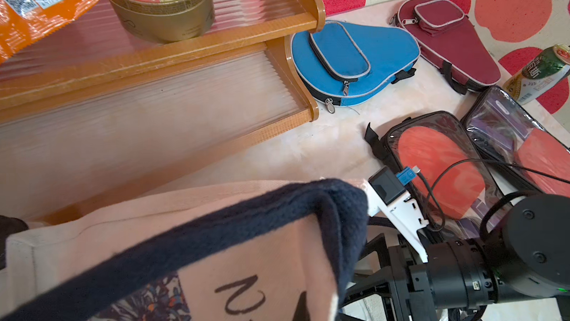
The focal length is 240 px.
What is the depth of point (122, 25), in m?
0.24
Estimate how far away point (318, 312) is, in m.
0.08
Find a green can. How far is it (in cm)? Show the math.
Location: (555, 62)
Edge pixels: (531, 61), (552, 86)
Size in the image = √((552 - 531)² + (86 - 61)²) = 33 px
Real size ≈ 6.2 cm
Depth = focal length × real size / size in the image = 240 × 6.2 / 33 = 45.1 cm
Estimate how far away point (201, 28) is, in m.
0.25
